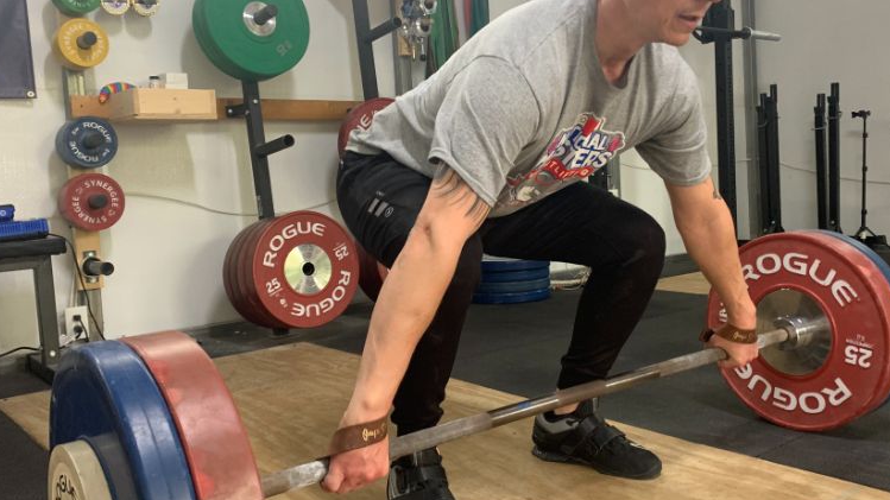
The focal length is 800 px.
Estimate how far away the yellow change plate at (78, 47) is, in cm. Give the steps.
Opposite edges: (53, 44), (109, 44)
Real span ≈ 20.0 cm
Span in the image = 109 - 53 = 56 px
Depth = focal length × real span / span in the image = 800 × 20.0 / 56 = 285.7 cm
